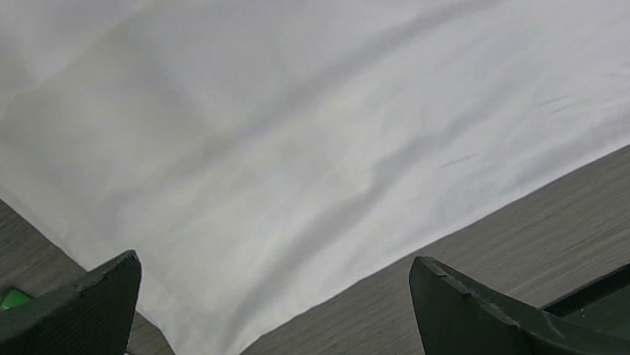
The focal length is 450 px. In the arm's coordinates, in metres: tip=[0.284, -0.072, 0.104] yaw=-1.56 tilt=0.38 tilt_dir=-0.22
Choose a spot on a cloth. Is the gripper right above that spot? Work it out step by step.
Cloth: at (271, 110)
Going straight down, the gripper lands at: (263, 153)
Offset right in the picture: about 0.004 m
Offset up in the picture: about 0.022 m
Picture right, in the arm's axes = (cos(yaw), sin(yaw)) = (cos(-1.56), sin(-1.56)) = (0.011, -1.000)
Picture up, in the arm's axes = (-sin(yaw), cos(yaw)) = (1.000, 0.011)
Move = offset right * picture right + offset up * picture up = 0.004 * (0.011, -1.000) + 0.022 * (1.000, 0.011) = (0.022, -0.004) m
Goal = tip + move = (0.284, -0.072) + (0.022, -0.004) = (0.306, -0.076) m
Distance to move = sqrt(0.022^2 + (-0.004)^2) = 0.022 m
Lined up (within 0.02 m)? 0.022 >= 0.02, so no
